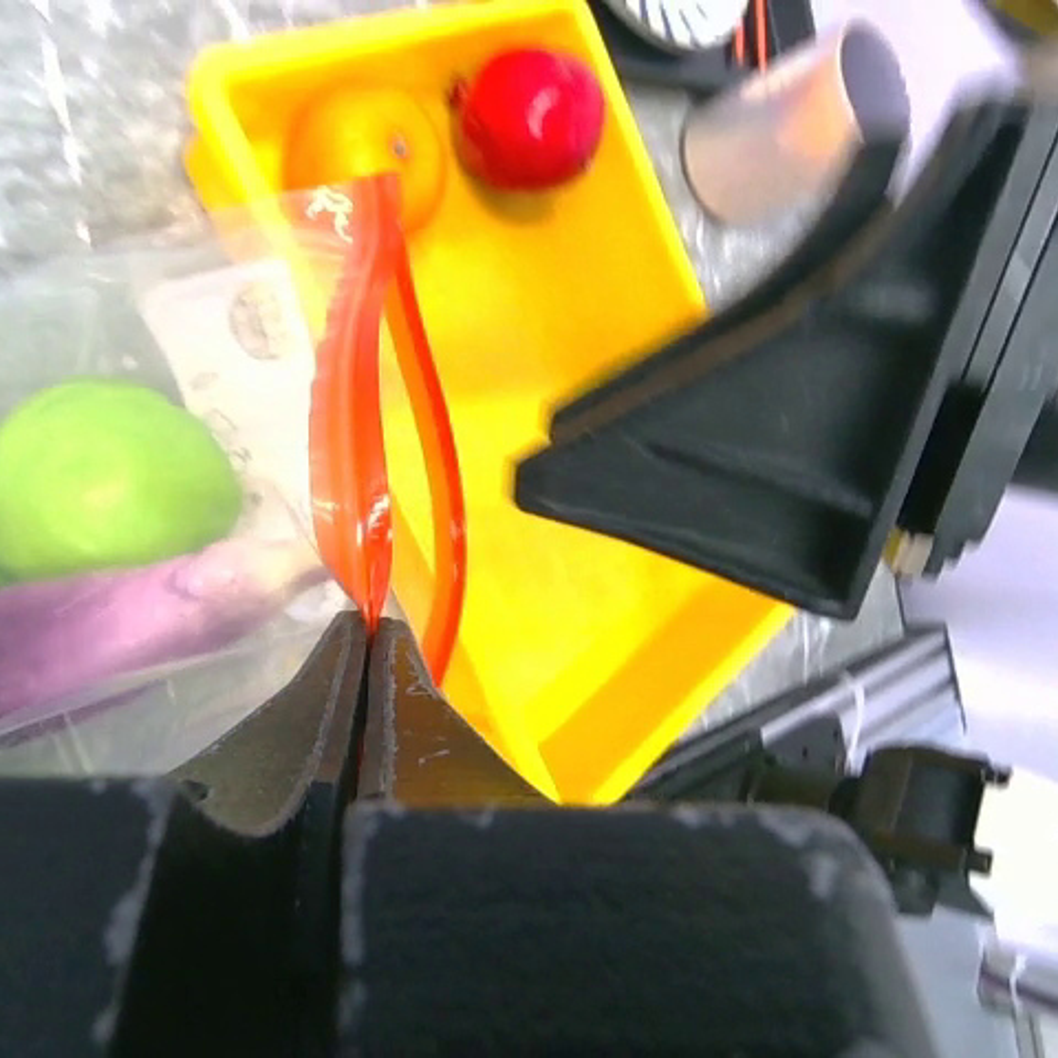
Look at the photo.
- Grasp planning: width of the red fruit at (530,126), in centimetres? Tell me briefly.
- In reality, the red fruit at (530,126) is 7.4 centimetres wide.
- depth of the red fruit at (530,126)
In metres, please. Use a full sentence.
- In this image, the depth of the red fruit at (530,126) is roughly 0.427 metres.
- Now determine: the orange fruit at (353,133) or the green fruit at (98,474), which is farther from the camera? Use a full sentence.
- As for the orange fruit at (353,133) and the green fruit at (98,474), the farther away is the orange fruit.
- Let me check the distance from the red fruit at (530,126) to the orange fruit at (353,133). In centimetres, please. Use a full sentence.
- Measured point to point, the red fruit at (530,126) and the orange fruit at (353,133) are 10.1 centimetres apart.
